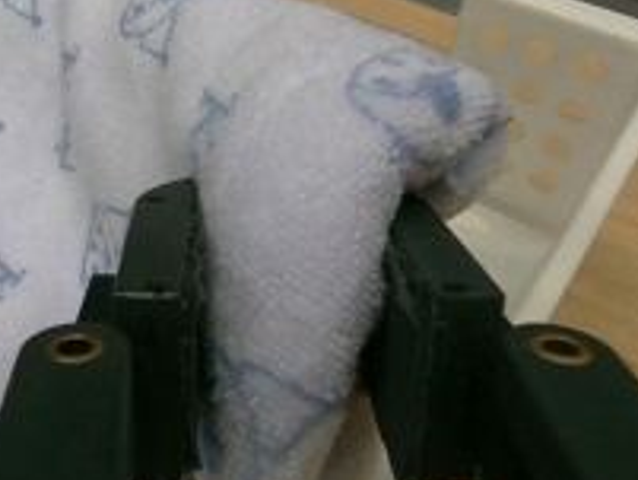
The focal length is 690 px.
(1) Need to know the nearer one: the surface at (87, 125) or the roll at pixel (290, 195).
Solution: The roll at pixel (290, 195)
